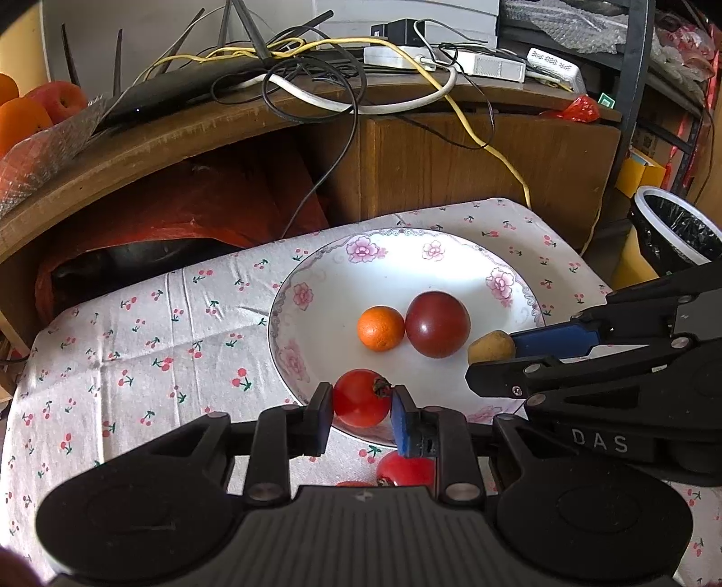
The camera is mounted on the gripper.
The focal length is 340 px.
Q1. Suppose the red tomato at [362, 394] doesn't move. Would the cloth at [129, 365] have to travel farther from the camera or closer to the camera to reach it? Return JSON.
A1. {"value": "closer"}

Q2. in this photo, which way does the red tomato at [362, 394] have to slide to end up at the cloth at [129, 365]: right or left? Return JSON.
A2. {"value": "left"}

Q3. If a person carried the flowered white plate at [354, 274] to the red tomato at [362, 394], would they be moving it farther from the camera or closer to the camera? Return JSON.
A3. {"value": "closer"}

Q4. Which horizontal direction does the cloth at [129, 365] take toward the flowered white plate at [354, 274] in this image, right or left? Return JSON.
A4. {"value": "right"}

Q5. From the flowered white plate at [354, 274], which vertical direction in the image leads to the cloth at [129, 365]? Say up or down. Return JSON.
A5. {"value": "down"}

Q6. Picture-wise, does getting the red tomato at [362, 394] to the flowered white plate at [354, 274] require moving it down or up? Return JSON.
A6. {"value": "up"}

Q7. I need the small orange at [379, 327] at the cloth at [129, 365]. Do I move it left or right in the picture? Return JSON.
A7. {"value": "left"}

